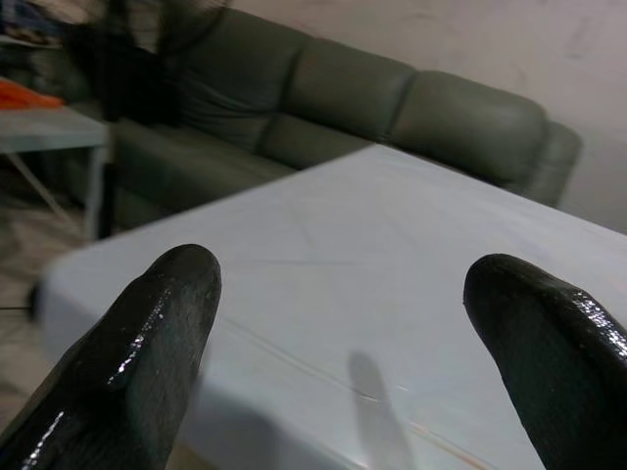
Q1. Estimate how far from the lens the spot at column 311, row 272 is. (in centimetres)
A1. 26.9

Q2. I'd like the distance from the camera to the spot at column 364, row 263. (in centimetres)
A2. 30.8

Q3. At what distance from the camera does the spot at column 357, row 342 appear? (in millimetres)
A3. 218

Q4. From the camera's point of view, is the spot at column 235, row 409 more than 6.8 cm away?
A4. yes

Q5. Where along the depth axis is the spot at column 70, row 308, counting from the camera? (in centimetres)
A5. 18.6

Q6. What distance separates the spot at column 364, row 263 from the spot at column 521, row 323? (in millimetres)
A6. 229

